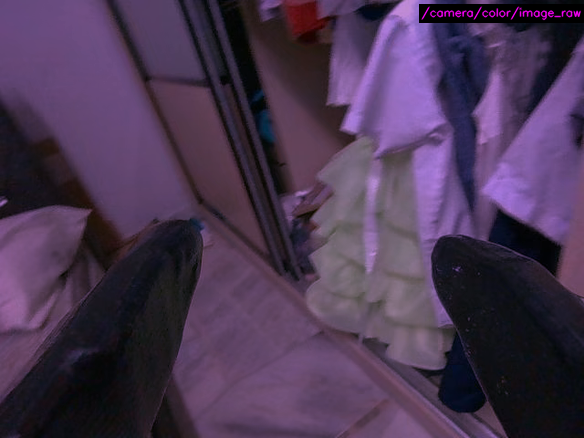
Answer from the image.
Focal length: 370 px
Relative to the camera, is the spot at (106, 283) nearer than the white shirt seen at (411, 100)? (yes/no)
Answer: Yes
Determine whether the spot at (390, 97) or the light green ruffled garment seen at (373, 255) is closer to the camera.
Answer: The spot at (390, 97)
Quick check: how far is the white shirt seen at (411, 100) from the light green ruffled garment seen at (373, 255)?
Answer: Approximately 11.7 inches
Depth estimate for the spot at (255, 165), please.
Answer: Approximately 40.1 inches
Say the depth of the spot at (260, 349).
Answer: Approximately 42.7 inches
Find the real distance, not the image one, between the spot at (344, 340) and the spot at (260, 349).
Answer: Approximately 10.3 inches
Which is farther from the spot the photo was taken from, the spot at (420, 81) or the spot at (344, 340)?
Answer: The spot at (344, 340)
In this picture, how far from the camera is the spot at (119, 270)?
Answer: Approximately 2.8 inches
